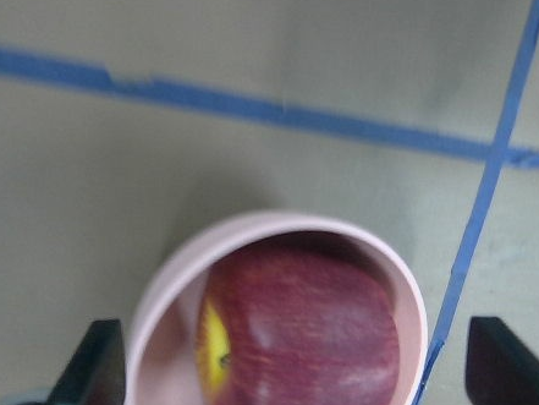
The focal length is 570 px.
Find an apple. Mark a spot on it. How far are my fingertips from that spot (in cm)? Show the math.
Where the fingertips would meet: at (293, 334), depth ≈ 15.9 cm
Apple: at (297, 346), depth ≈ 20.0 cm
Ahead = object depth - fingertip depth = 20.0 - 15.9 = 4.1 cm
Right of the fingertips ≈ 0.4 cm
Down from the fingertips ≈ 1.4 cm
Total distance = sqrt(ahead^2 + right^2 + down^2) = sqrt(4.1^2 + 0.4^2 + 1.4^2) = 4.4 cm
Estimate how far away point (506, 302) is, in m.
0.32
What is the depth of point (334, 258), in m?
0.23
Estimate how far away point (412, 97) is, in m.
0.26
